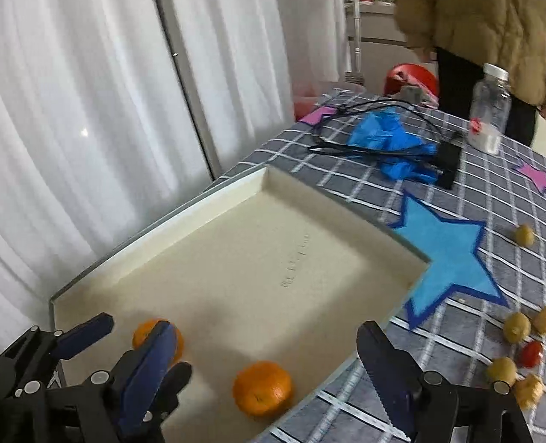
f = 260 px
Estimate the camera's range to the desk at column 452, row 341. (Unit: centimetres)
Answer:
About 15.3 centimetres.
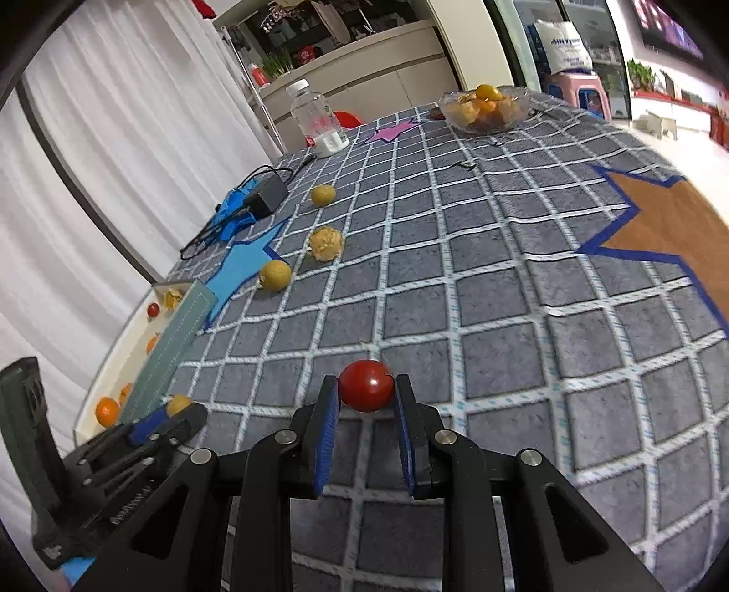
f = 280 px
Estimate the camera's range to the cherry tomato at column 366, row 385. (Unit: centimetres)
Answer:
About 10.8 centimetres.
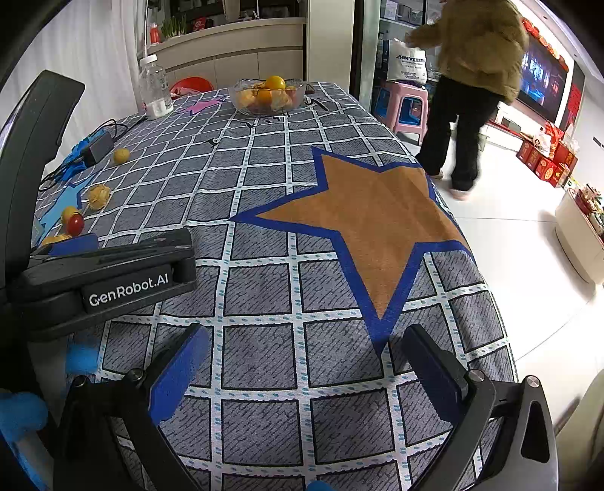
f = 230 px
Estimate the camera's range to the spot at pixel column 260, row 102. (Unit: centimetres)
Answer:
About 28.7 centimetres.
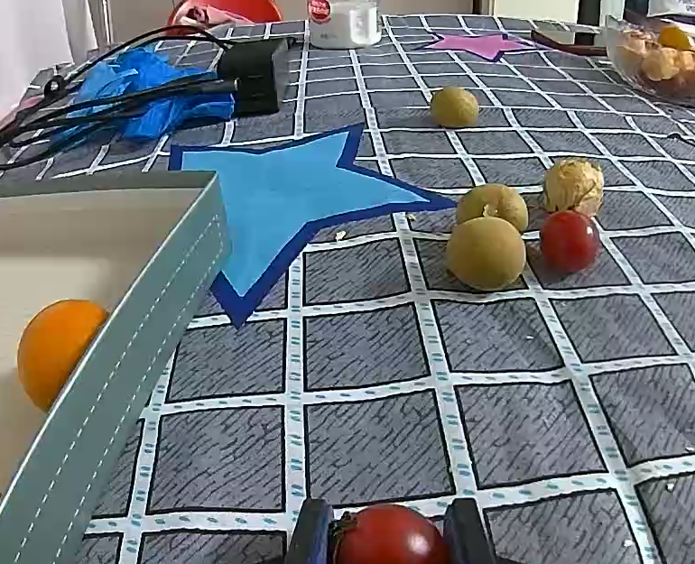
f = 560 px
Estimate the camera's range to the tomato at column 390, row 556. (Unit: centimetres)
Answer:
About 9.6 centimetres.
